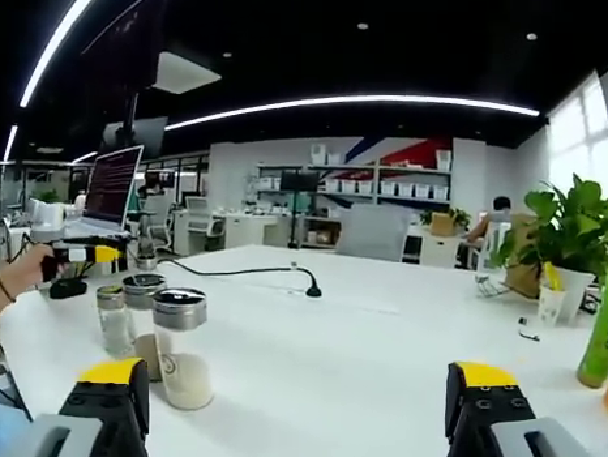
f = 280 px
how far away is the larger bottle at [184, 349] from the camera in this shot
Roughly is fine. around 0.21 metres
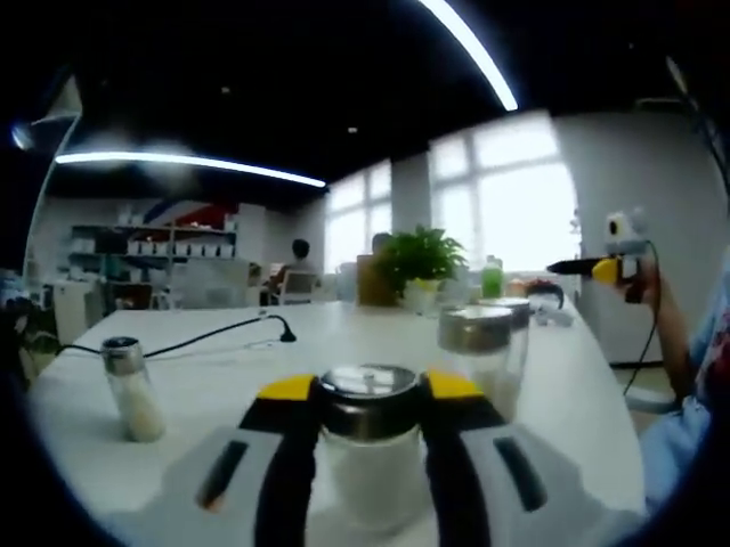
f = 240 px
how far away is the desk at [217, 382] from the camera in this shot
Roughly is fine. around 0.25 metres
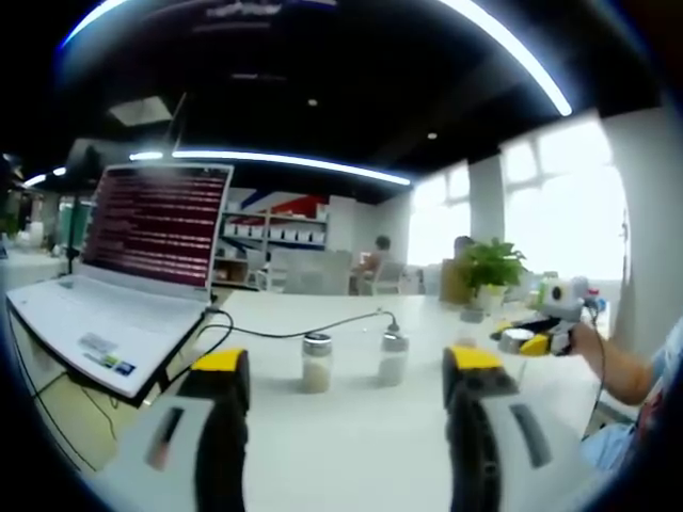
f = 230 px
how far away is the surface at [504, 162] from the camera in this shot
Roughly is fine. around 2.30 metres
